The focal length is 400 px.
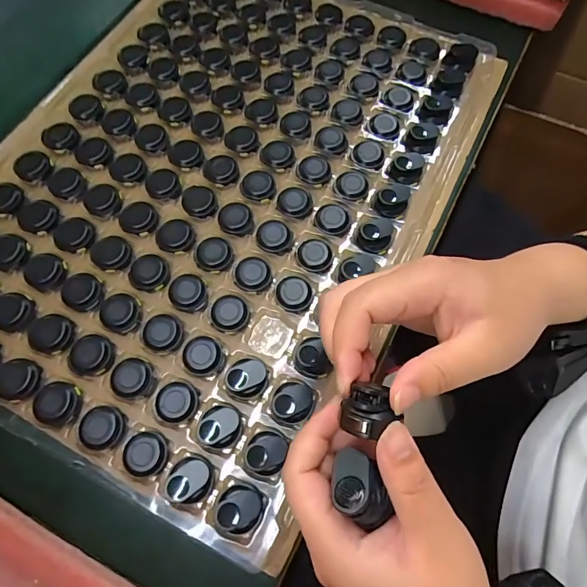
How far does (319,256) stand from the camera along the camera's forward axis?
12.48 inches

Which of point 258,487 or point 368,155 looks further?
point 368,155

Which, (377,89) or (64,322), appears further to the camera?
(377,89)

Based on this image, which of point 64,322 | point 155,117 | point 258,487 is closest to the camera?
point 258,487

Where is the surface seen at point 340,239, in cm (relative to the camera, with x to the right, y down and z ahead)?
(4.0, -4.5, 33.1)

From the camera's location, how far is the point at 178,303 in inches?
12.02

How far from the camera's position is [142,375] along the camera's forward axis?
11.18 inches

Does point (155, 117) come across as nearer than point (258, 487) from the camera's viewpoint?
No

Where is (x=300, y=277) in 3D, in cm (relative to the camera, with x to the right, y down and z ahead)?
(0.5, -1.2, 31.6)

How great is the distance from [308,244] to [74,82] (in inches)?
10.93

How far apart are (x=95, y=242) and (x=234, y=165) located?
0.438 ft

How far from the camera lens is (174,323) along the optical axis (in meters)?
0.298

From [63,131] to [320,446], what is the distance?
0.354 metres

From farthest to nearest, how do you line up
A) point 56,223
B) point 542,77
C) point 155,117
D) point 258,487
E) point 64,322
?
point 542,77, point 155,117, point 56,223, point 64,322, point 258,487

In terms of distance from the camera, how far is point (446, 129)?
36.8 cm

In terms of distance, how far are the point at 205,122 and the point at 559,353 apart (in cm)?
34.4

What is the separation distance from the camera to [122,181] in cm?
34.4

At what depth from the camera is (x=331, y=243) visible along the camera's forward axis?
329mm

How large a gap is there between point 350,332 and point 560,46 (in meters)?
0.940

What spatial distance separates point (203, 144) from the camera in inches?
14.32

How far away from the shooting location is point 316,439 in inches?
7.53

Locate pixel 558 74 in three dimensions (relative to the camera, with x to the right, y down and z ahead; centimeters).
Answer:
(56.8, -46.9, 84.8)
